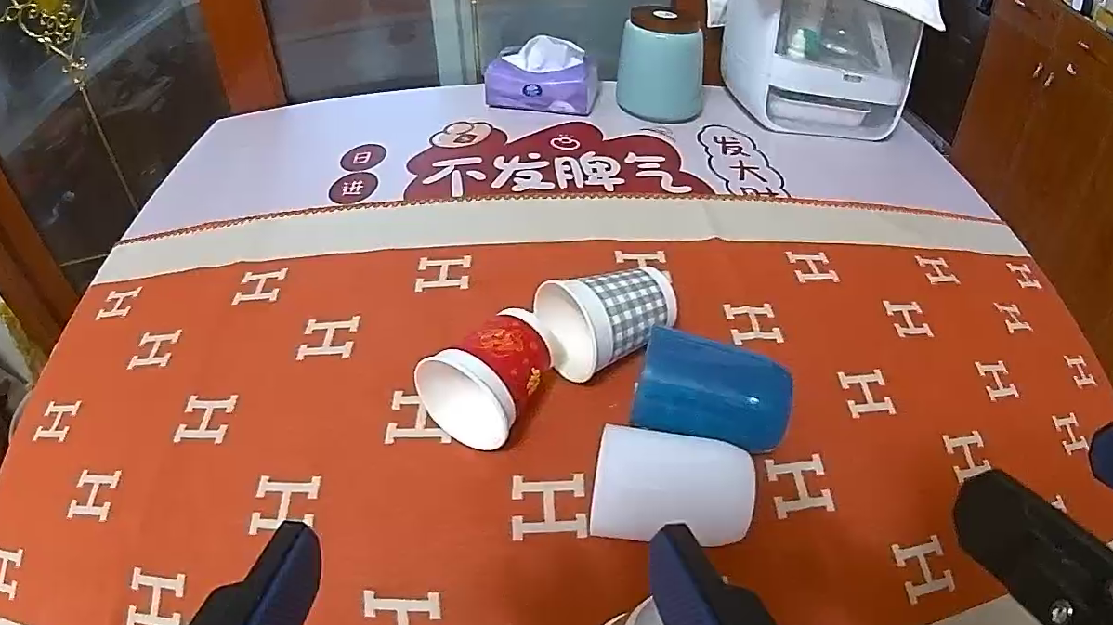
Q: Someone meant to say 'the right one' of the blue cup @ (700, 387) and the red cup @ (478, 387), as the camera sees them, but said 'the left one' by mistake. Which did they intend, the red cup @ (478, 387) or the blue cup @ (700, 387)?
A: the blue cup
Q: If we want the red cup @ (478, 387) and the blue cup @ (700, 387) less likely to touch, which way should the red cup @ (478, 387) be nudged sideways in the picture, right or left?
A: left
